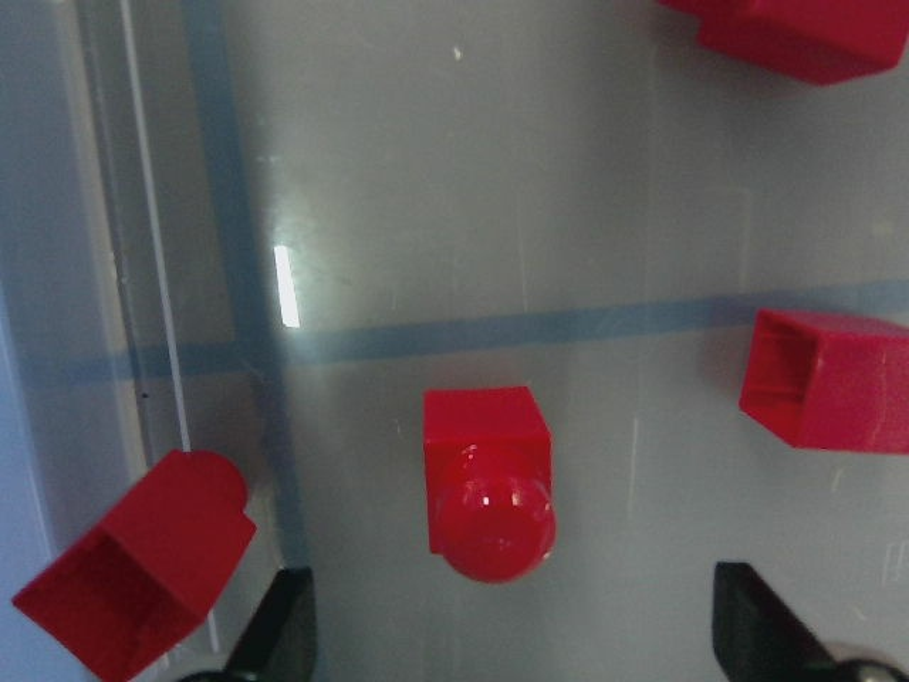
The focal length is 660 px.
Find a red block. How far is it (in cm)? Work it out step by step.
Pixel: (128, 617)
Endpoints: (105, 515), (202, 620)
Apparent span = √((202 - 105)² + (620 - 515)²) = 143 px
Real span ≈ 3.1 cm
Depth = focal length · real span / apparent span = 660 · 3.1 / 143 = 14.3 cm
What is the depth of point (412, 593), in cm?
21.4
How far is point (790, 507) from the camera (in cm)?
21.2
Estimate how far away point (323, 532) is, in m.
0.21
